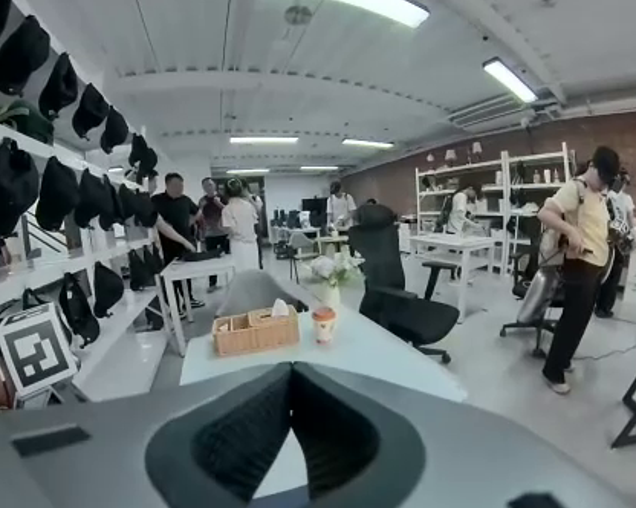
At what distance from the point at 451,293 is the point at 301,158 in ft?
13.29

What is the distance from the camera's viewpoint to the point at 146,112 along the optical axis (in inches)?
103.20

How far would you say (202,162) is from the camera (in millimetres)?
4852

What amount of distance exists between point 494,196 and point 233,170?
5390mm

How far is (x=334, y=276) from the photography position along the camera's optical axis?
0.81m

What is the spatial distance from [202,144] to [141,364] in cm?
465.3

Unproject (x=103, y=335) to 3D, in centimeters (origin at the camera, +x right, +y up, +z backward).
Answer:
(-104.7, -41.7, -82.5)

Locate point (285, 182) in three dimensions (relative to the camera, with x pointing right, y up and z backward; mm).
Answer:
(-747, 1657, -5173)

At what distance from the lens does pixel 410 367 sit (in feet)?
2.05

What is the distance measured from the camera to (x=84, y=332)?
1.934 feet

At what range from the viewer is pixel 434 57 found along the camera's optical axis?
2.12m

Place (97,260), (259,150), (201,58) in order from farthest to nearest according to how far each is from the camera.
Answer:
(259,150) → (201,58) → (97,260)

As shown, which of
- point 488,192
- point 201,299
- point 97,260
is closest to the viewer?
point 97,260

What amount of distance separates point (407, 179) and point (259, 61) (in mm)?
3933

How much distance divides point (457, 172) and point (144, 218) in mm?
4928

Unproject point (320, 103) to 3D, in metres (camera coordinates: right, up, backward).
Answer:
(0.079, 2.418, -3.319)

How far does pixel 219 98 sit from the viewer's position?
2.78 meters

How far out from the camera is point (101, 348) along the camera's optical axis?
0.73m

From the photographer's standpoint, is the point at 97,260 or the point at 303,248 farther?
the point at 303,248

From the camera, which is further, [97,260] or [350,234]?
[350,234]

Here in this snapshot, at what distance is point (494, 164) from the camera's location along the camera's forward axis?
3340mm

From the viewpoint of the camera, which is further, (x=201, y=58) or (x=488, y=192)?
(x=488, y=192)

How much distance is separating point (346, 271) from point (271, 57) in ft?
8.86
